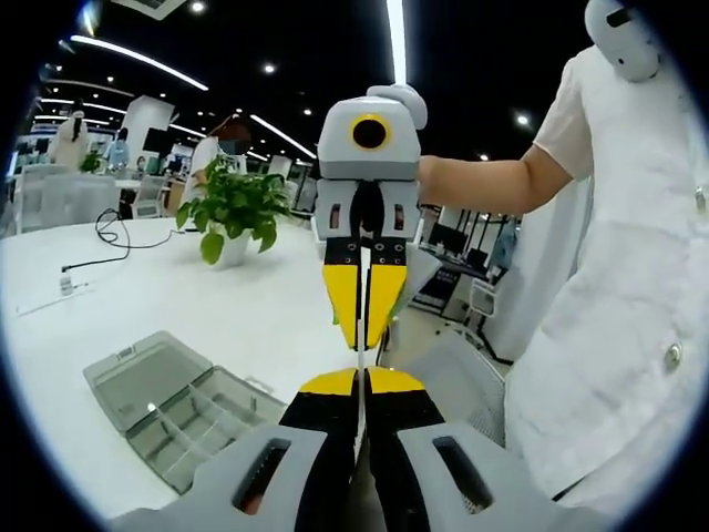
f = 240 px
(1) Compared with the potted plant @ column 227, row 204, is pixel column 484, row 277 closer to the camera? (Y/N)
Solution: N
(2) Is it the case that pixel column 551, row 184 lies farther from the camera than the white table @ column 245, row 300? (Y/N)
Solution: N
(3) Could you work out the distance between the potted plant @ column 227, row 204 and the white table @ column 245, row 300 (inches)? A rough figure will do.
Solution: About 11 in, straight-line.
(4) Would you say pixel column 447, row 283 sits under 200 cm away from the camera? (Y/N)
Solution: N
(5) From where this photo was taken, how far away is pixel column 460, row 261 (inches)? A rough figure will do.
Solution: 127 in.
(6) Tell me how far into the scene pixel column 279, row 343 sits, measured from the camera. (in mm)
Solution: Somewhere near 393 mm.
